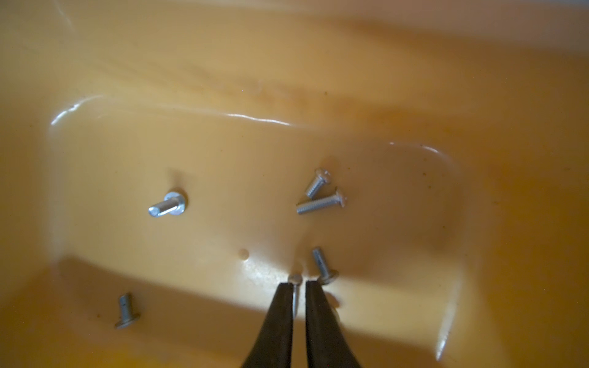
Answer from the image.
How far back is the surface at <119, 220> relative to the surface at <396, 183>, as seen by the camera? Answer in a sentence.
Depth difference is 2.0 centimetres.
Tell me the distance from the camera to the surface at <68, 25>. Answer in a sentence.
It's roughly 8.9 centimetres from the lens.
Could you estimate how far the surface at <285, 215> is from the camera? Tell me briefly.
Approximately 10.3 centimetres.
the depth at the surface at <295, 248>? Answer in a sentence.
It's roughly 10.5 centimetres from the lens.
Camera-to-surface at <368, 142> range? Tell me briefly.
Maybe 9.1 centimetres.
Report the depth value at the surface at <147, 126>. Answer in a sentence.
The camera is 9.8 centimetres from the surface at <147, 126>.
